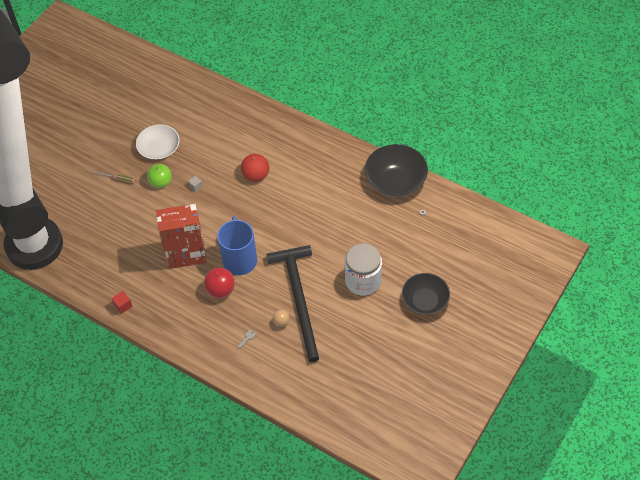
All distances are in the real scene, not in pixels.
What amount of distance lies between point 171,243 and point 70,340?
0.962 m

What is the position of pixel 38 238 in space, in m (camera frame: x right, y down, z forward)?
(-0.684, -0.004, 2.760)

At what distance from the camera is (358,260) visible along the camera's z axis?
2.661 meters

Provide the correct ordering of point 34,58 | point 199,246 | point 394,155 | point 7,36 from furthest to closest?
point 34,58
point 394,155
point 199,246
point 7,36

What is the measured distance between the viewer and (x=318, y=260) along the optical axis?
279.1 cm

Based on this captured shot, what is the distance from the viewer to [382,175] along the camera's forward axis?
2920 mm

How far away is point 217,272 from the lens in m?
2.702

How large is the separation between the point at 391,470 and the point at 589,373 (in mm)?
1118

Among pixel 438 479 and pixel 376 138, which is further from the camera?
pixel 376 138

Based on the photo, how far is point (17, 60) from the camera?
89.74 inches

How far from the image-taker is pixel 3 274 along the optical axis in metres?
3.651

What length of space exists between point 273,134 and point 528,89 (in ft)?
4.375

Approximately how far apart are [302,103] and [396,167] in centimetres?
113.7

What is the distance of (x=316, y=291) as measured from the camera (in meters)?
2.743

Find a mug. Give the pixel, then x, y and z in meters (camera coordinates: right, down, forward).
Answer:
(232, 245), at (-0.216, 0.014, 2.808)

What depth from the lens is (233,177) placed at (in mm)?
2938

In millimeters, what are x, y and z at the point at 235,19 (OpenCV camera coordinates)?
(-315, -821, 4230)

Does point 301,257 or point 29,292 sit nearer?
point 301,257
